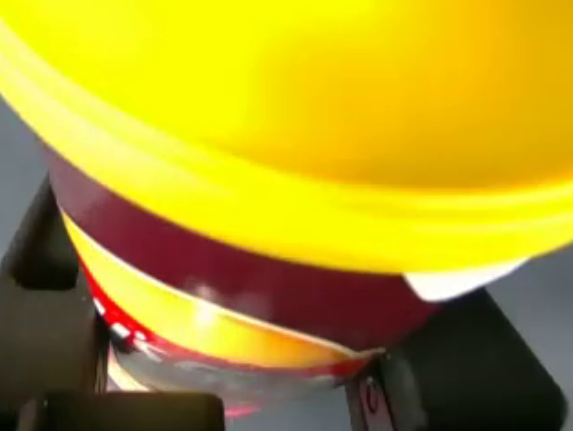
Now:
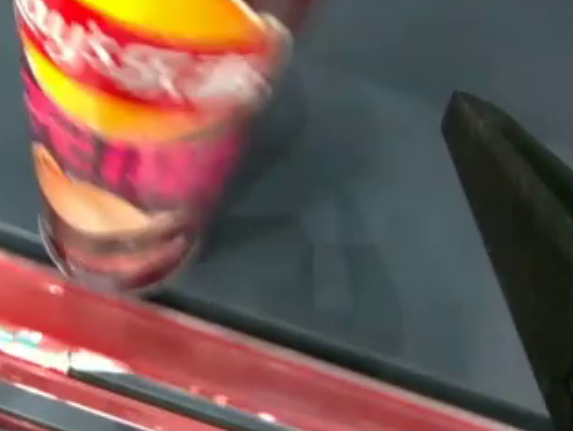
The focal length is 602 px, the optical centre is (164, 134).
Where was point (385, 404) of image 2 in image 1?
out of view
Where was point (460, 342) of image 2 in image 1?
out of view
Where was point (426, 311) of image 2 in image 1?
out of view
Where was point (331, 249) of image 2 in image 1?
out of view
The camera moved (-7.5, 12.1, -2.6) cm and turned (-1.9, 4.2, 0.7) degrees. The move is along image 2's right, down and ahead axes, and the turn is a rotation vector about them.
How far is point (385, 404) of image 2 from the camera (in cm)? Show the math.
In image 1: out of view, so can't triangulate
Depth by eye ≈ 22.6 cm
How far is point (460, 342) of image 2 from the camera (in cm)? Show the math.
In image 1: out of view, so can't triangulate
Depth by eye ≈ 23.9 cm
